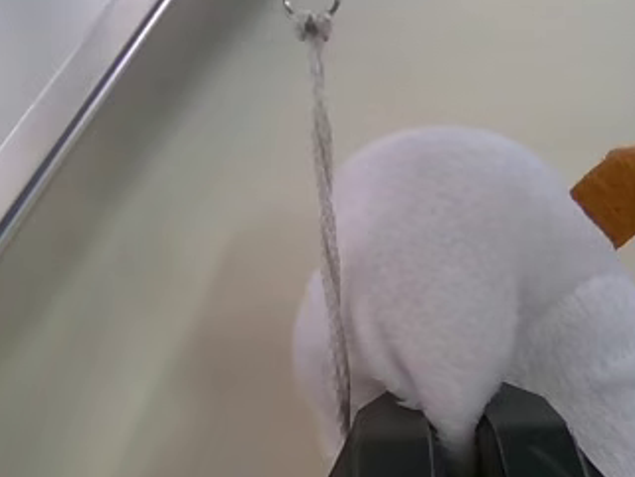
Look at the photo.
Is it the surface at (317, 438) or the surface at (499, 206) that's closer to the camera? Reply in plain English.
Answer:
Looks like the surface at (499, 206).
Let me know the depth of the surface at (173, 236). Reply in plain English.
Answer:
I'd estimate 16.6 centimetres.
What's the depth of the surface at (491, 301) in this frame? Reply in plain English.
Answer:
8.8 centimetres or so.
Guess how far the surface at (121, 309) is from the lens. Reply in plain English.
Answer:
The surface at (121, 309) sits about 15.4 centimetres away.
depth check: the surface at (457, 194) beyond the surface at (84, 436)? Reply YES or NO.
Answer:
NO
